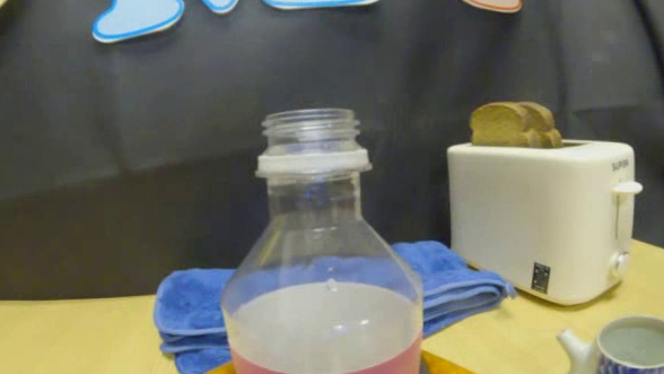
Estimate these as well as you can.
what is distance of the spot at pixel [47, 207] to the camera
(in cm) 36.4 cm
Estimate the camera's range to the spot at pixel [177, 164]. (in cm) 40.1 cm
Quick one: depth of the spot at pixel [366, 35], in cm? 42.5 cm
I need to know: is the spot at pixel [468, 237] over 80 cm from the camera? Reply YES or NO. NO
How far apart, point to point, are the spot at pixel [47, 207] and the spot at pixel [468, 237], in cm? 54.6 cm
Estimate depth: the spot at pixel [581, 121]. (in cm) 49.5 cm
